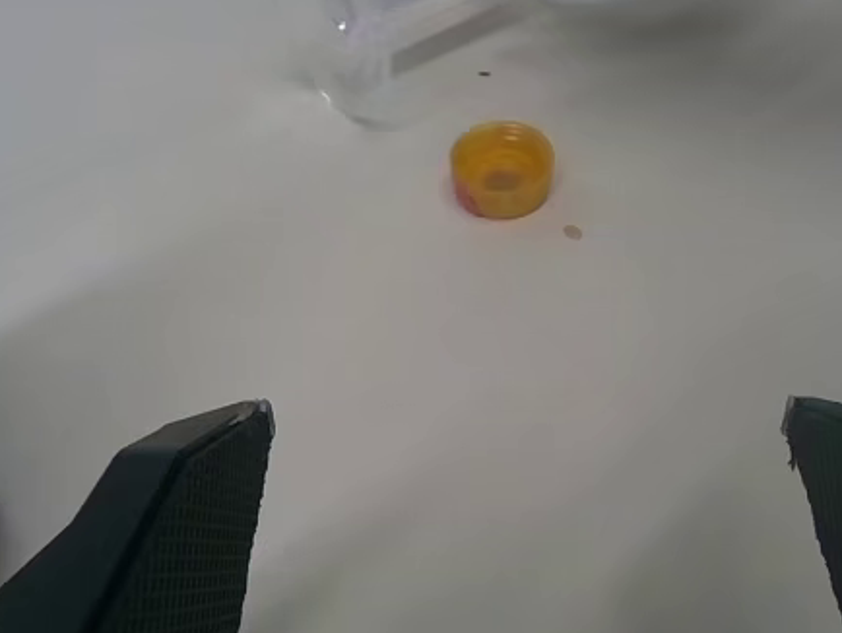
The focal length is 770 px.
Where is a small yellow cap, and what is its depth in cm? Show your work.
Pixel: (501, 160)
Opposite edges: (453, 170), (551, 170)
Size in the image = 551 - 453 = 98 px
True size ≈ 2.8 cm
Distance from the camera = focal length * true size / size in the image = 770 * 2.8 / 98 = 22.0 cm
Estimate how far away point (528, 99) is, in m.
0.251
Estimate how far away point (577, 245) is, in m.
0.208
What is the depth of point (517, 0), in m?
0.288
